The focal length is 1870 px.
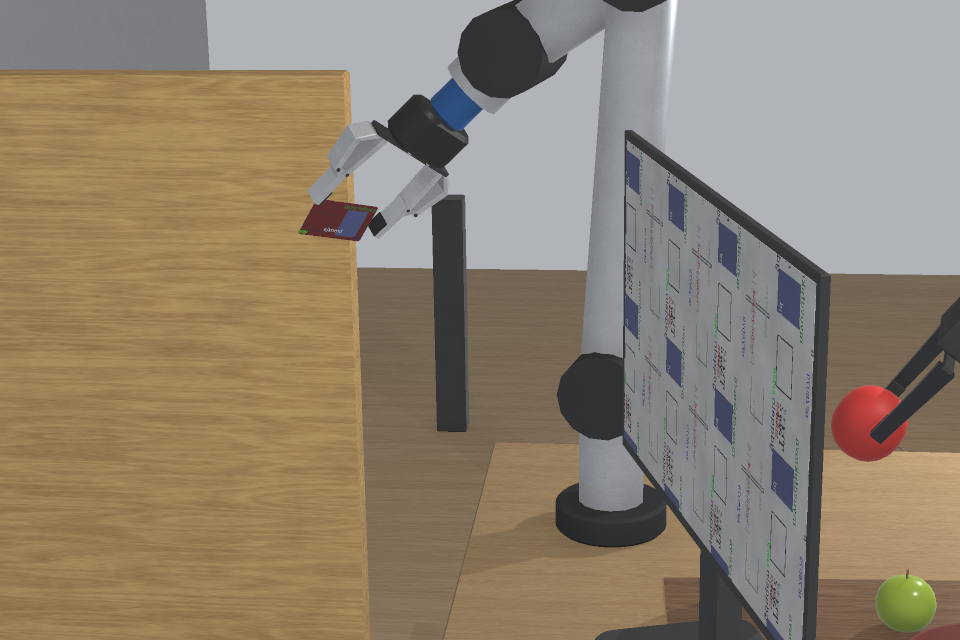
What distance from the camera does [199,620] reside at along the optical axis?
2.836 metres

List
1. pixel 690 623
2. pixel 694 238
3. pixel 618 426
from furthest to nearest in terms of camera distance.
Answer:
pixel 618 426 > pixel 690 623 > pixel 694 238

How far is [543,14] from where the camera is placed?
203.5 centimetres

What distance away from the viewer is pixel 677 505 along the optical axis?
1847mm

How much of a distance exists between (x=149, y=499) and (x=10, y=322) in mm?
332

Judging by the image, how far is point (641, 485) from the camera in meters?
2.161

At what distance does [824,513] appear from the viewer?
2.219 metres

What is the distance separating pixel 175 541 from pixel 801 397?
1.530 meters

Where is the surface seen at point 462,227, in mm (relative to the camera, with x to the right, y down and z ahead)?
(-45, -240, 4842)

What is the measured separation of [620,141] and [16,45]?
4250mm

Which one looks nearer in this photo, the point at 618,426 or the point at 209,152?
the point at 618,426

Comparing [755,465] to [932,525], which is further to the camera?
[932,525]

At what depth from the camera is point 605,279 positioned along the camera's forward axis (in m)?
2.066

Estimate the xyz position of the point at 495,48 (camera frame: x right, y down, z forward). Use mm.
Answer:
(17, -300, 2064)

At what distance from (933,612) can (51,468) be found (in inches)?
55.65

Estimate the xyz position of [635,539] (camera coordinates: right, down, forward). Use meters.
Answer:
(0.178, 0.251, 2.133)

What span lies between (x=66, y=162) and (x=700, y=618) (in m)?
1.250

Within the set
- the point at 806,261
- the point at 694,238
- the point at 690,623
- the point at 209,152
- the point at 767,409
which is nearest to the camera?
the point at 806,261

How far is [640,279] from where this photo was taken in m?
1.923

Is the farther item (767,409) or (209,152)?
(209,152)

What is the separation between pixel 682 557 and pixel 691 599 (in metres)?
0.111

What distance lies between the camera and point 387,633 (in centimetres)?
389.4

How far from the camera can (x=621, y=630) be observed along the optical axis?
6.273 ft
